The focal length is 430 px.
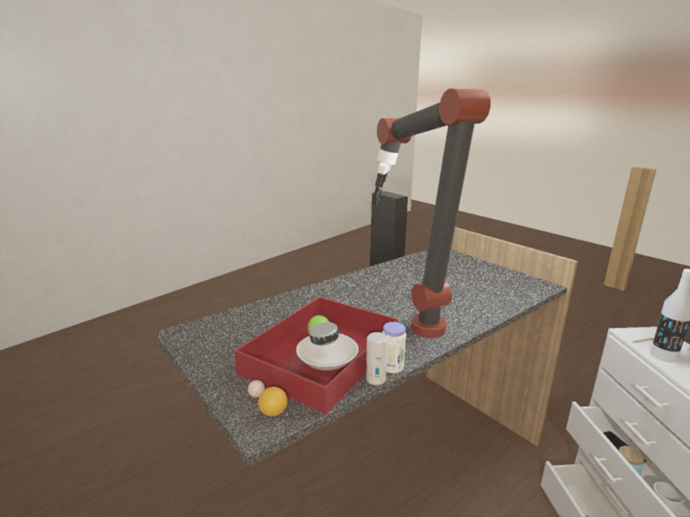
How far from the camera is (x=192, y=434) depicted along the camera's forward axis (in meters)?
2.078

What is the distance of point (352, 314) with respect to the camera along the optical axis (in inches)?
55.74

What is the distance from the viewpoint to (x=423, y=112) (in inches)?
49.23

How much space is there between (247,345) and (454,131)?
80.0 centimetres

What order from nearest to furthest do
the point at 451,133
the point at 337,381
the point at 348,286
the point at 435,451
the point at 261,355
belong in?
1. the point at 337,381
2. the point at 451,133
3. the point at 261,355
4. the point at 348,286
5. the point at 435,451

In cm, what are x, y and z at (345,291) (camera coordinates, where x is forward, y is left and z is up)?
(169.3, -0.2, -13.1)

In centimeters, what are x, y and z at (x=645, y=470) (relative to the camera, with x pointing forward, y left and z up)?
(151.6, -105.8, -74.6)

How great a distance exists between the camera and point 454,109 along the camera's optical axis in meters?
1.077

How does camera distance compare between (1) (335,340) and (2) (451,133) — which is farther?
(1) (335,340)

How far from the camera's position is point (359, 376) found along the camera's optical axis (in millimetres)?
1158

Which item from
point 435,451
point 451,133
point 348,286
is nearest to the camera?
point 451,133

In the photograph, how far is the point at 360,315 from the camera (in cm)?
139.8

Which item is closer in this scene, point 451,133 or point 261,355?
point 451,133

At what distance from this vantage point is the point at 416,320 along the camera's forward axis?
1.408m

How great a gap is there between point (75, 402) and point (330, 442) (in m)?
1.391

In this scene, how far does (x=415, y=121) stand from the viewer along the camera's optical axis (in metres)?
1.299

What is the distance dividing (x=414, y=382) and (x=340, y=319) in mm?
1214

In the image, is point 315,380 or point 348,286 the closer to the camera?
point 315,380

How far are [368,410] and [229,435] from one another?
4.531 ft

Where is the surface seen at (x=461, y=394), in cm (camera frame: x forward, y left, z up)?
(233.3, -62.9, -73.6)

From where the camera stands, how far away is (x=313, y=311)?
1452 millimetres

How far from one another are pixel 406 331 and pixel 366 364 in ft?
0.897

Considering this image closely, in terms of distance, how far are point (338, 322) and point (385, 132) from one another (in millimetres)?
671
